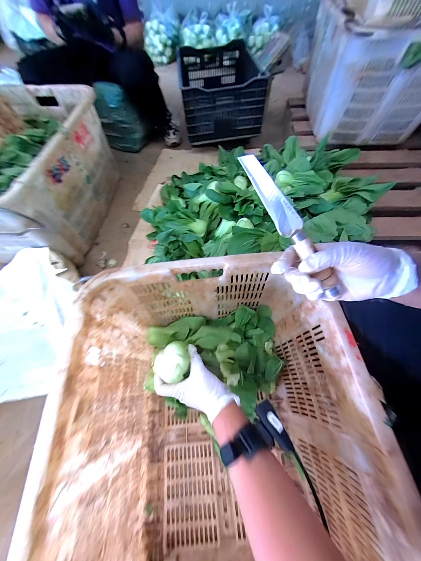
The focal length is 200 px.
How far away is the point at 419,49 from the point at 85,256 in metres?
1.334

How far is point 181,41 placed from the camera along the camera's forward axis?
139.5 centimetres

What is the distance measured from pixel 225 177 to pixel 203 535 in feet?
3.368

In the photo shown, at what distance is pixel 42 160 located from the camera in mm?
559

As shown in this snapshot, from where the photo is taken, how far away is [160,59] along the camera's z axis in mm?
1579

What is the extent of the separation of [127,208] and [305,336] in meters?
0.911

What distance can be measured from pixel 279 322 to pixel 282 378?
0.569 ft

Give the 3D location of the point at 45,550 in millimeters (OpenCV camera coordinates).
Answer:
(-203, 332, 242)

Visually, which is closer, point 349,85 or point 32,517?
point 32,517

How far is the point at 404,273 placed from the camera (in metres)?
0.213

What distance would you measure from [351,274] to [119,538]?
645mm

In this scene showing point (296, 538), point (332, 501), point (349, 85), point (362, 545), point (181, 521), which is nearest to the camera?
point (296, 538)

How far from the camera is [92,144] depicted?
0.761 m

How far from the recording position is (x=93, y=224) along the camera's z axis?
2.663 ft

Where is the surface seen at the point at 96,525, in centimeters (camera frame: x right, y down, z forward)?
(-19.4, 41.7, 33.6)

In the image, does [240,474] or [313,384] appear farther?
[313,384]

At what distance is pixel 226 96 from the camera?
2.714 feet

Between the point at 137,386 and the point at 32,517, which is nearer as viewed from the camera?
the point at 32,517

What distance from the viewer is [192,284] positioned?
44.4 cm

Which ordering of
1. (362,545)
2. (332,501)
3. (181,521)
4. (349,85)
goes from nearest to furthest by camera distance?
(362,545) → (332,501) → (181,521) → (349,85)

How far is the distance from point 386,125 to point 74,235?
133.1 cm

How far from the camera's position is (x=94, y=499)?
0.338 m

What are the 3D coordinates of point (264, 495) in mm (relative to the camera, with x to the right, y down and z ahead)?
(63, 250, 228)
